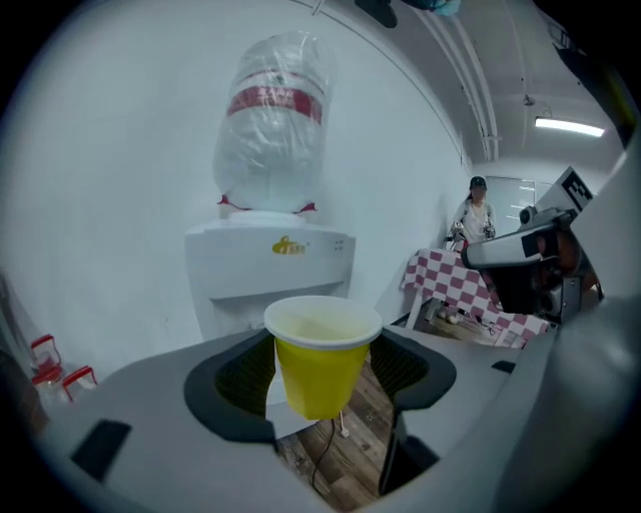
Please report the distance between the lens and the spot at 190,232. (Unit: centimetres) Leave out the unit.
16

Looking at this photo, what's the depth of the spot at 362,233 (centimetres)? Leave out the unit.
70

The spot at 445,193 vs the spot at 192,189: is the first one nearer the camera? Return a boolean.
False

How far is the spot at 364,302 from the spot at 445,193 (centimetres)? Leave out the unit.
143

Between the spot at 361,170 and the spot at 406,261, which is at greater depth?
spot at 406,261

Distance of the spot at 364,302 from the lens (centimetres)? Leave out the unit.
85

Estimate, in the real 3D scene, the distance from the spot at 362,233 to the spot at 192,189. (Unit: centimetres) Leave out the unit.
66

